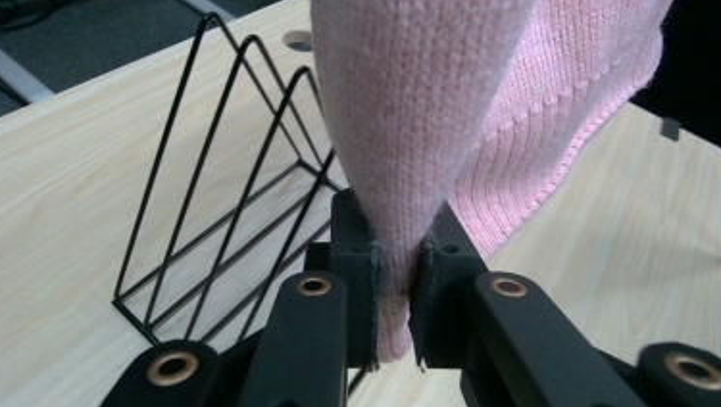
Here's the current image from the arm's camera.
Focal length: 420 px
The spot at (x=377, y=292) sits 3.5 inches from the camera.
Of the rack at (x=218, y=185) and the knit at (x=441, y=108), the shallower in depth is the knit.
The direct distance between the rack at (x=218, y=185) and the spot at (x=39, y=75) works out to 54.6 inches.
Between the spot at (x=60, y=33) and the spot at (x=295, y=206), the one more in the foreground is the spot at (x=295, y=206).
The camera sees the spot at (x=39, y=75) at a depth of 51.6 inches.
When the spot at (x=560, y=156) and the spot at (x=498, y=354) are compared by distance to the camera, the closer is the spot at (x=498, y=354).
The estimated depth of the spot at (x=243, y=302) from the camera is 11.7 inches.
